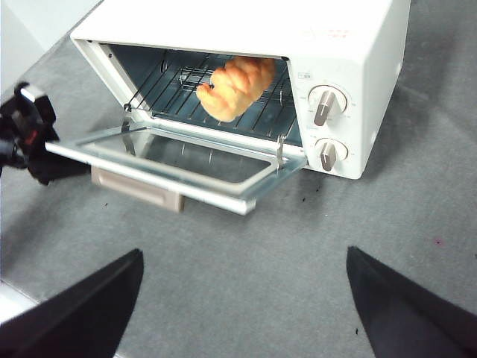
Find how much the bread is above or below the end effector axis, per the wrist camera. A rough figure will do. Answer: 3 centimeters up in the wrist view.
Sideways adjustment for the bread? A rough figure will do. Answer: Around 1 centimeter left.
In the wrist cam, what up/down offset separates the end effector's pointing axis from the oven? A rough figure will do. Answer: 7 centimeters up relative to the gripper axis.
